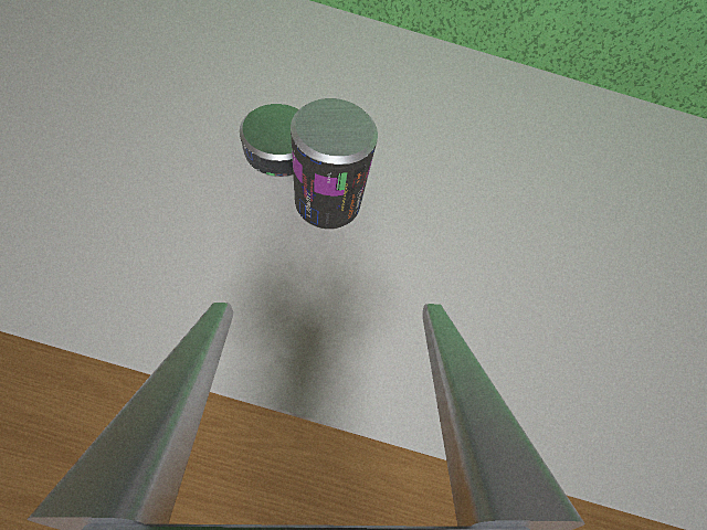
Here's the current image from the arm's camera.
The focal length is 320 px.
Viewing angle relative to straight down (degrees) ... 26
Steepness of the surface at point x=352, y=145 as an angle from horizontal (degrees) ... 0
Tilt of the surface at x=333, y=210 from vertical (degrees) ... 0
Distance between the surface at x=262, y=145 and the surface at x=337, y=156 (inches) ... 5.2
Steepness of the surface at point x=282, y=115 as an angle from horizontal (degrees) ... 0
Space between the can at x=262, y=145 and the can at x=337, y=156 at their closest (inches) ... 0.5
